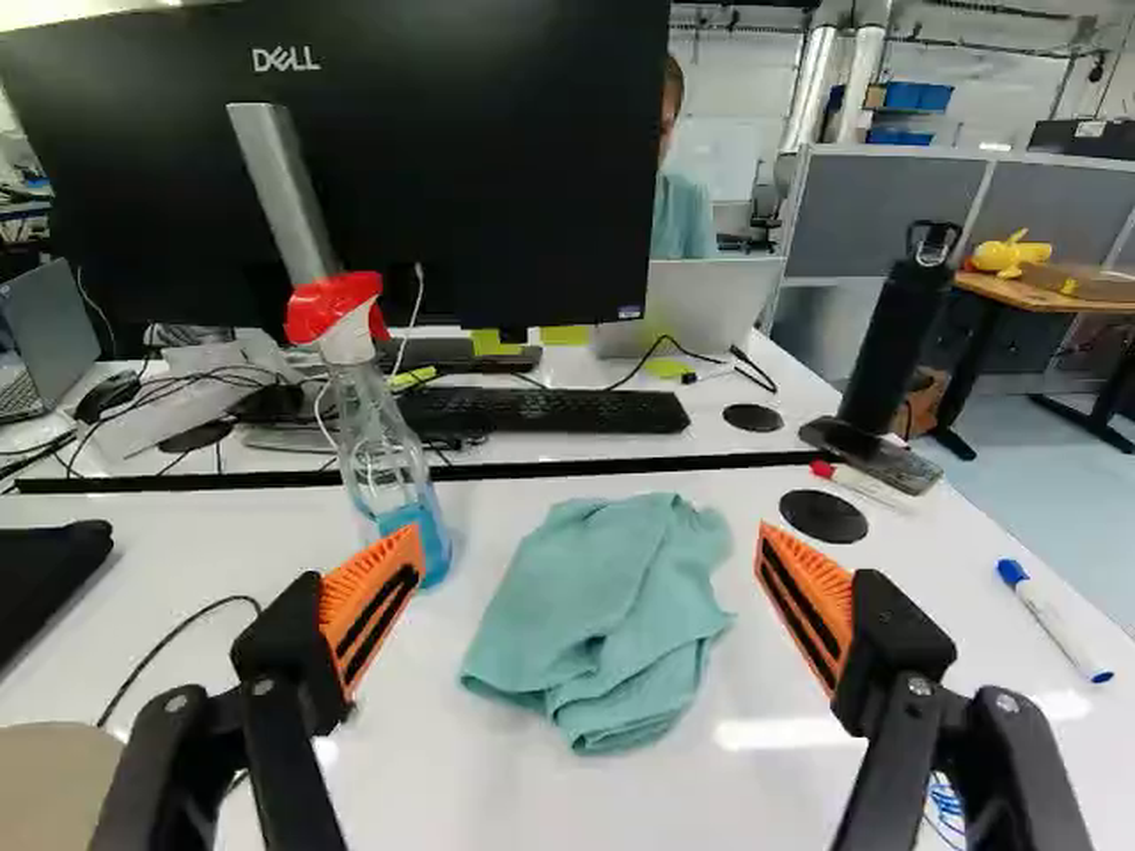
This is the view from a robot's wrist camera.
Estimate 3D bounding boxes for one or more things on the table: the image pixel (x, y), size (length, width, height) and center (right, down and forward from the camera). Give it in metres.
1. teal cloth: [602, 623]; [0.243, 0.183, 0.032]; [0.040, 0.142, 0.364] m

